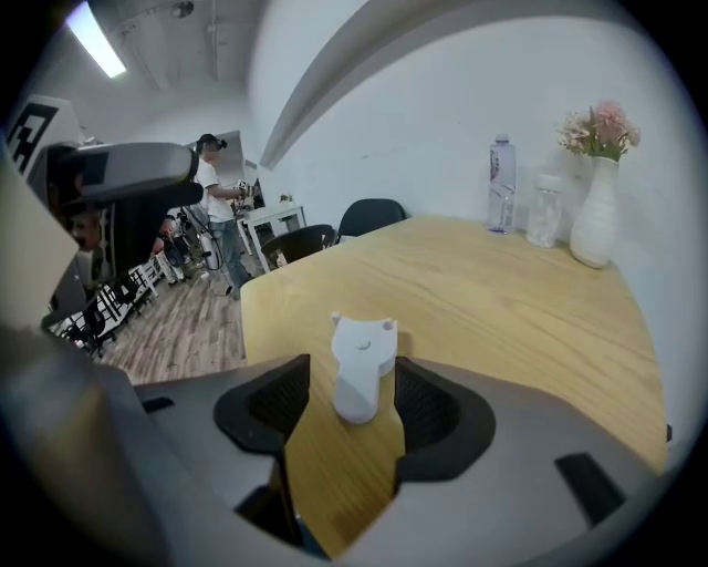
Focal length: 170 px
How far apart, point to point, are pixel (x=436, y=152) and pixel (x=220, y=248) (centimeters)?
171.8 centimetres

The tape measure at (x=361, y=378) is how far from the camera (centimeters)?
11.0 centimetres

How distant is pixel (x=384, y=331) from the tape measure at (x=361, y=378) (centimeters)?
4.4 centimetres

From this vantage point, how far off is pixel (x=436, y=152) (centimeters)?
42.0 centimetres

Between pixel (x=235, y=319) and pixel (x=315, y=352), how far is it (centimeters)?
165.9 centimetres

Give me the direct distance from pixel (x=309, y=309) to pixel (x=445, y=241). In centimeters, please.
29.7 centimetres

